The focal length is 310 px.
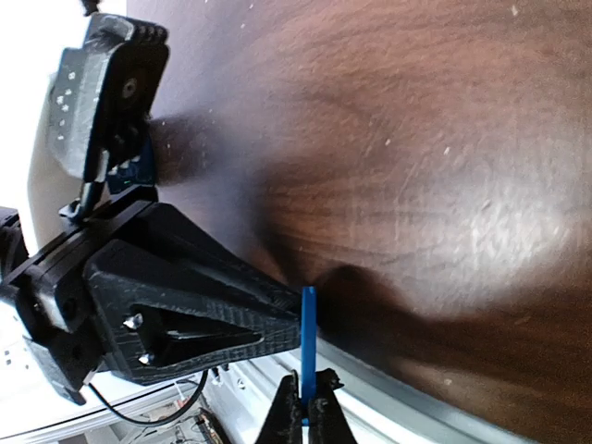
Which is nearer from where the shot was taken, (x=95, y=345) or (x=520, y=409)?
(x=520, y=409)

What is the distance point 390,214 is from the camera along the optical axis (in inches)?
3.07

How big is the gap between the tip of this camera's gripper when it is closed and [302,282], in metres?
0.043

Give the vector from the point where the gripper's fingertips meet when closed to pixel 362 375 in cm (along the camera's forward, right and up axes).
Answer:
(1.4, 2.1, -0.3)

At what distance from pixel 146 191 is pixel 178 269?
7.2 centimetres

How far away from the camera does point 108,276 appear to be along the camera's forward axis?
87 millimetres

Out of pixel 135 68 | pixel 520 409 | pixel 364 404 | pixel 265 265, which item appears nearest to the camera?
pixel 520 409

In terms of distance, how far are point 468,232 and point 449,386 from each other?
4.6 cm

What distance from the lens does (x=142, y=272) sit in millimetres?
94

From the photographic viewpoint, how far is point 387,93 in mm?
68

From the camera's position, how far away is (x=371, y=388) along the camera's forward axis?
10.3cm

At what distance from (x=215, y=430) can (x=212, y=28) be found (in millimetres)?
656

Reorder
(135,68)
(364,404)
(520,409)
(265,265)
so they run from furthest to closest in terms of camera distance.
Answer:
(265,265) > (364,404) > (135,68) > (520,409)

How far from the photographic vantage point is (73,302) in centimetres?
8.2

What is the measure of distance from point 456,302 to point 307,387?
0.153 ft

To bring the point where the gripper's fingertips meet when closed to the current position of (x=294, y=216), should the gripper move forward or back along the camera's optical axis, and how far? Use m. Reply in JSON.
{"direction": "forward", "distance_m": 0.023}

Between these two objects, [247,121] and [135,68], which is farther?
[247,121]

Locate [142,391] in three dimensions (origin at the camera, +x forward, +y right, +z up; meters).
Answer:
(0.484, -0.301, -0.327)

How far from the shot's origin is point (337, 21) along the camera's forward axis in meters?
0.073

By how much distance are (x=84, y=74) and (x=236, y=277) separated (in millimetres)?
87

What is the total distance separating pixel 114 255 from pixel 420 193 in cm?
9.6

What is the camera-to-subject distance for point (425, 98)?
0.061 meters

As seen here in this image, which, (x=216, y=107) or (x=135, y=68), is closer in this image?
(x=135, y=68)

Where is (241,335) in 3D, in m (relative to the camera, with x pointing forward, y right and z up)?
(0.116, -0.023, -0.045)

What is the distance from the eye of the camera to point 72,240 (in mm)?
98

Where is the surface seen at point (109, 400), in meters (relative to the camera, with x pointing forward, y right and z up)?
(0.440, -0.355, -0.336)

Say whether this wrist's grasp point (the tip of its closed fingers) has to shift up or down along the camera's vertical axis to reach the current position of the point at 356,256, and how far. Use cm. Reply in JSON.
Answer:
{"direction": "up", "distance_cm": 4.4}
